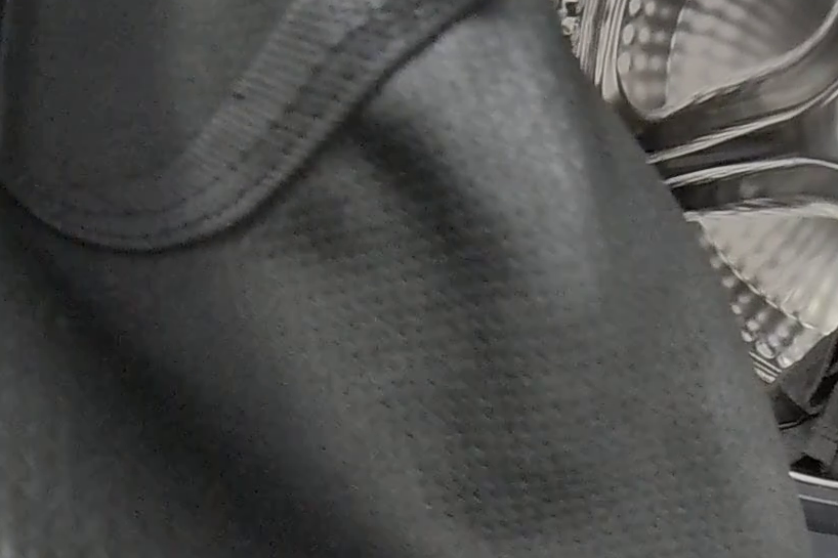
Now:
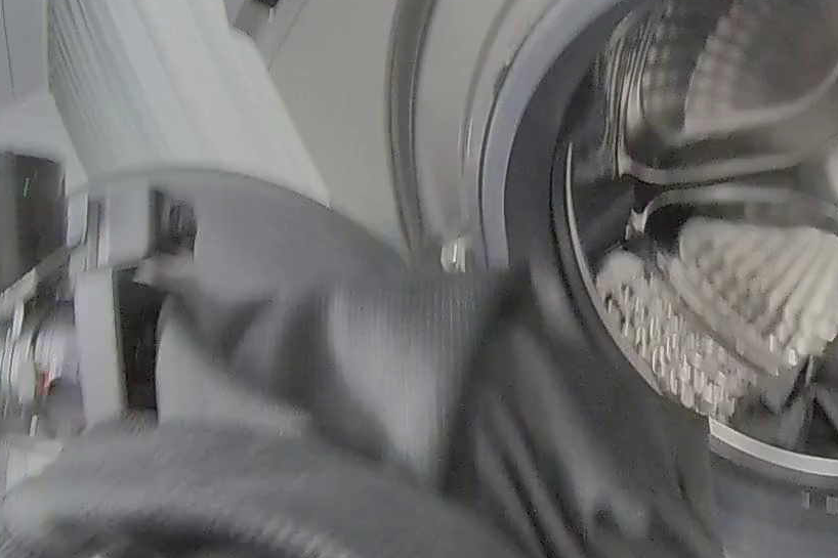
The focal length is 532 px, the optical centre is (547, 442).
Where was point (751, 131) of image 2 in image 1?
[749, 87]
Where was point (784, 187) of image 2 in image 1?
[790, 156]
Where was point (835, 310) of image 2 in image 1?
out of view
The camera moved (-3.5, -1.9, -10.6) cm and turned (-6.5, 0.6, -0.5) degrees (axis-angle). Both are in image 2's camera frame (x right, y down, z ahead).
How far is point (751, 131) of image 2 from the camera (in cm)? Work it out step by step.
Match in image 1: (749, 87)
Lens distortion: too large to triangulate
Depth ≈ 41.5 cm
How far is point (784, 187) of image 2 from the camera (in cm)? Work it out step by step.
Match in image 1: (790, 156)
Lens distortion: too large to triangulate
Depth ≈ 42.5 cm
